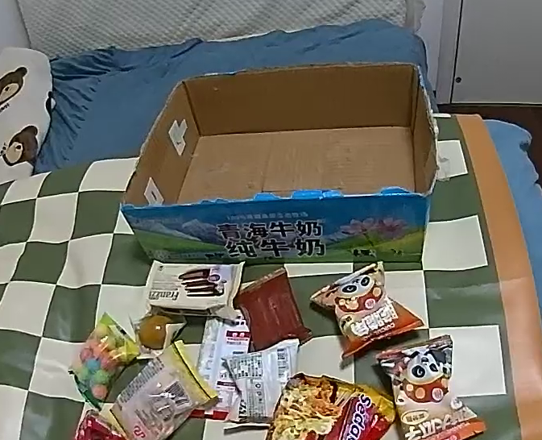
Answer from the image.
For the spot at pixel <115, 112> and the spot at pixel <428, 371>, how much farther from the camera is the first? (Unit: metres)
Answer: 1.09 m
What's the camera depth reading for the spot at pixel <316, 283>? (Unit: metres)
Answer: 0.56 m
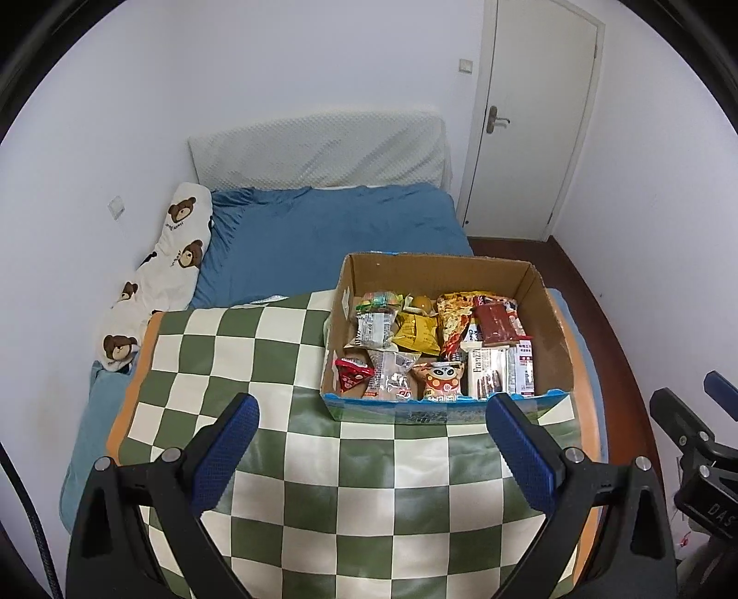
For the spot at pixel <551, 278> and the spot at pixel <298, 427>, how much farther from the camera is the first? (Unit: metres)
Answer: 1.38 m
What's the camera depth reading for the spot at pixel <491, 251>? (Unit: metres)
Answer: 1.91 m
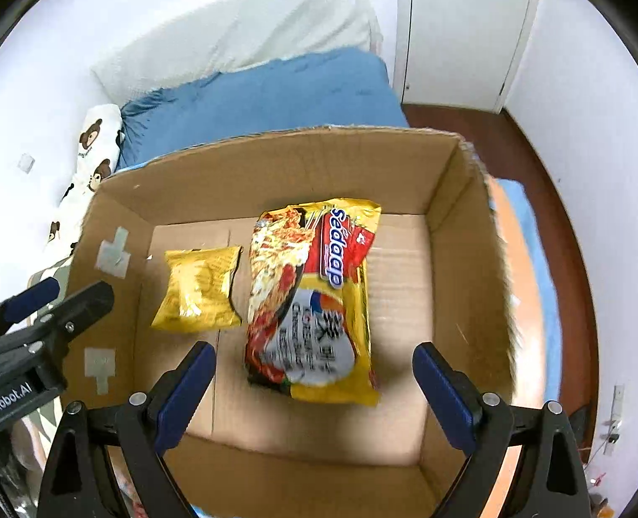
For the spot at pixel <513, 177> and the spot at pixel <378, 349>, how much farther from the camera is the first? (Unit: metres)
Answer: 0.98 m
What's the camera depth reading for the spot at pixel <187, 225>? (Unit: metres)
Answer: 0.27 m
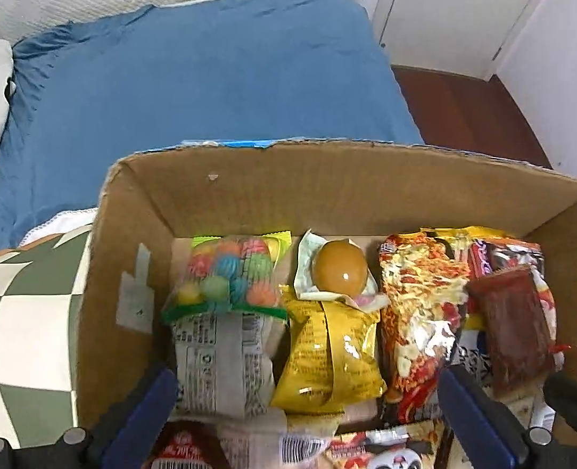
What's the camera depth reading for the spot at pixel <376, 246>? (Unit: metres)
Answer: 0.24 m
